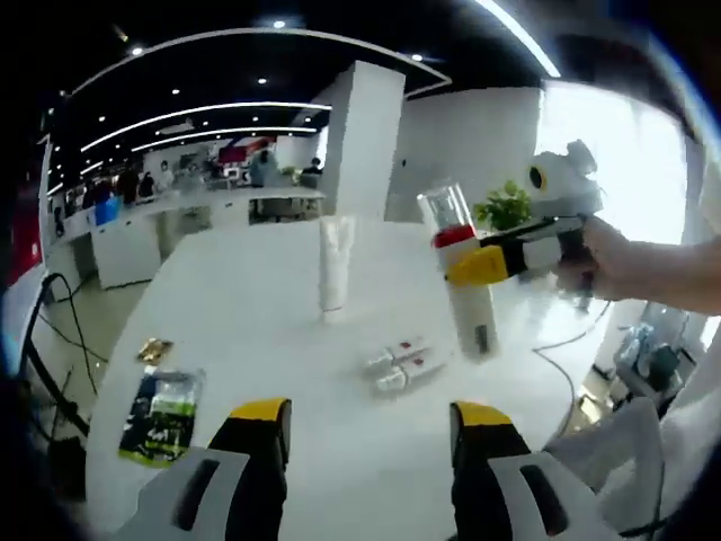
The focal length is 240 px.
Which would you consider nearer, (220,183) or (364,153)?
(364,153)

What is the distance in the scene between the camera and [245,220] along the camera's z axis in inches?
78.64

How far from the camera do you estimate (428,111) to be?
8.311 ft

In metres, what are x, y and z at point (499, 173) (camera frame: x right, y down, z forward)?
(1.392, -1.307, 2.084)

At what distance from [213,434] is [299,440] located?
0.103 m

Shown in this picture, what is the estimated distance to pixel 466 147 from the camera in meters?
2.294

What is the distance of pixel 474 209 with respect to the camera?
1032 mm

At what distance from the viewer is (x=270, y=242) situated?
0.765 m

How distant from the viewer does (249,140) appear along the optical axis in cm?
364.5

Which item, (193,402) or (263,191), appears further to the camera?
(263,191)

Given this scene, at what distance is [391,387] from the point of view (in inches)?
11.47

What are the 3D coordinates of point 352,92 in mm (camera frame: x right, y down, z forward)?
(-216, -2191, 1921)

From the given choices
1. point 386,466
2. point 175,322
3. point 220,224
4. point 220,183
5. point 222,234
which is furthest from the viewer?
point 220,183

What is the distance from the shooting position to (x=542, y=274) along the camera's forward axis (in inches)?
6.22

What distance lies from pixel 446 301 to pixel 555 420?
0.366 meters

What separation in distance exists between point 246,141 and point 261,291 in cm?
500.4

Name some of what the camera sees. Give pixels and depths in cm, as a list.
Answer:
- round white table (259, 327): 37.5 cm

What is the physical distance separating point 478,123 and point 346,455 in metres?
3.142
